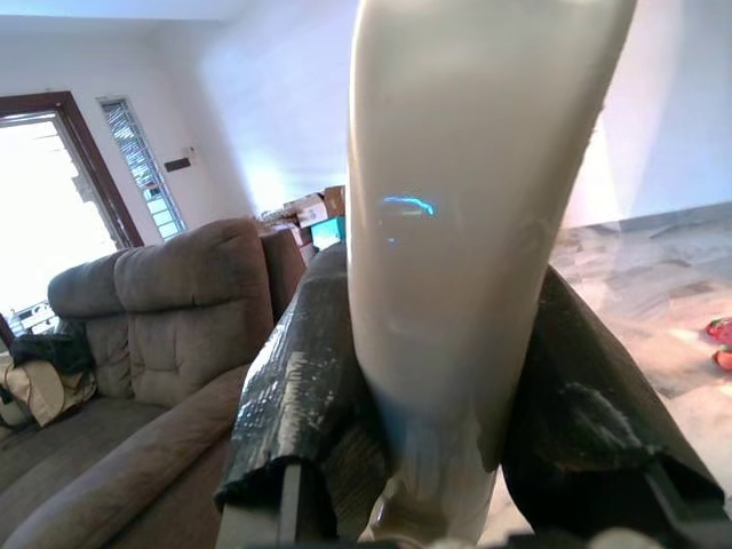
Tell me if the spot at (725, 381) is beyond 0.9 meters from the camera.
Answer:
yes
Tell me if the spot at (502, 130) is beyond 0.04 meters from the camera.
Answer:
yes
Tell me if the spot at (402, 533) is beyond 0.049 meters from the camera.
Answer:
yes
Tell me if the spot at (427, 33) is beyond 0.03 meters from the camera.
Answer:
yes
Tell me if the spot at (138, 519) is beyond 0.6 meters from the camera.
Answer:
yes
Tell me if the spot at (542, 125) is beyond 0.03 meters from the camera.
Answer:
yes
